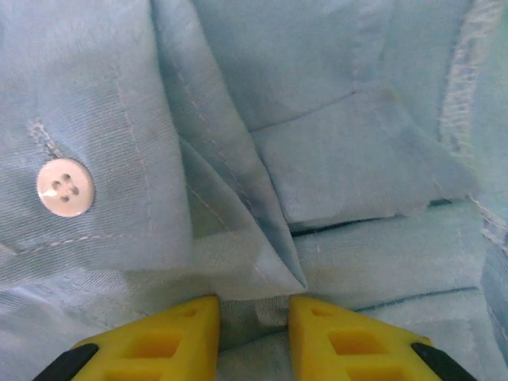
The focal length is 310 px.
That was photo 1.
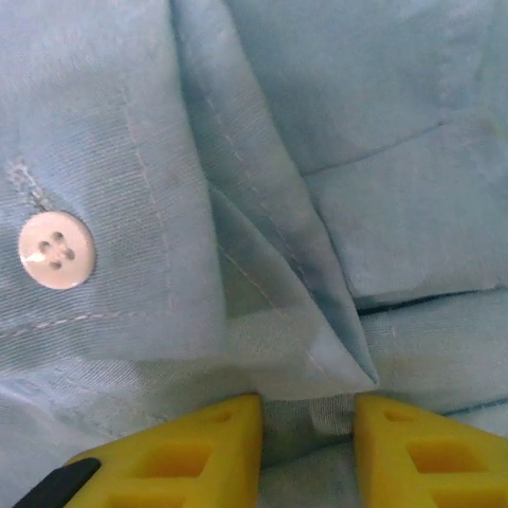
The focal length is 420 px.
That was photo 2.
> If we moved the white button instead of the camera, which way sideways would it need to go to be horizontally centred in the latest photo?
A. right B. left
A
